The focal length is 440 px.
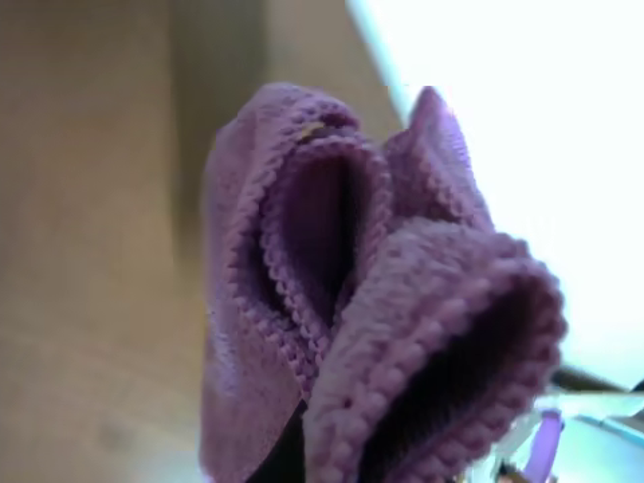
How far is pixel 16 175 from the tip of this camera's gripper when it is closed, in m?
0.18

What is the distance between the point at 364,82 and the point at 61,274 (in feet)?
0.91

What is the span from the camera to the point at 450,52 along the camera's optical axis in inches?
14.79

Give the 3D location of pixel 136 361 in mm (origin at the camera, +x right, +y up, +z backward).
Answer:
(-111, -72, -268)

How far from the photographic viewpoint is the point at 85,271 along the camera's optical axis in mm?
229

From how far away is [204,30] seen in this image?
24.6cm

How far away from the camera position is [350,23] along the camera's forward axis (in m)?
0.35

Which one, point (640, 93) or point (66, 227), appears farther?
point (640, 93)

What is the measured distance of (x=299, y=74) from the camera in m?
0.32

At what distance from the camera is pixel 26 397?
0.729 ft

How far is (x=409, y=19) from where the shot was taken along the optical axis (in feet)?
1.17

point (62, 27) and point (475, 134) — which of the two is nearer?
point (62, 27)

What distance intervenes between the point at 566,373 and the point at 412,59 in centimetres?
136.3

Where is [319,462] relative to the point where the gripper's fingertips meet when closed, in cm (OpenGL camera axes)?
(-0.5, 0.4, 3.5)

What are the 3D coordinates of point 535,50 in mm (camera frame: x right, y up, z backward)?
(174, 155, -342)

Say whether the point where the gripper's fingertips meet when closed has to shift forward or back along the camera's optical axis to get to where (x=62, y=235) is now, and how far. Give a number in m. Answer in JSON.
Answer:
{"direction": "forward", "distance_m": 0.121}

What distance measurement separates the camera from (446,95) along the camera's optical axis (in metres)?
0.42

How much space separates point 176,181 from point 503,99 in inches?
12.21

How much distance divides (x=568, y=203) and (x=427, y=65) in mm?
266

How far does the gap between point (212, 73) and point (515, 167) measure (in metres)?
0.38

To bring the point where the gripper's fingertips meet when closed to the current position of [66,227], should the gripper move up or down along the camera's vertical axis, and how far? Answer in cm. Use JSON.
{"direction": "up", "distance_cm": 4.1}

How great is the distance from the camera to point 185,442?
32.0 cm

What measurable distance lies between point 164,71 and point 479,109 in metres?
0.31

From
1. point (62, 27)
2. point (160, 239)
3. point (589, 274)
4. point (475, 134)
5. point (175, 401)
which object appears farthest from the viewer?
point (589, 274)

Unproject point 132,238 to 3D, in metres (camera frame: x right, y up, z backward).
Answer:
(-0.104, 0.002, -0.245)

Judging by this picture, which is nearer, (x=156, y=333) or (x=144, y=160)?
(x=144, y=160)

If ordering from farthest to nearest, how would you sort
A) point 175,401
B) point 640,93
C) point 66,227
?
1. point 640,93
2. point 175,401
3. point 66,227
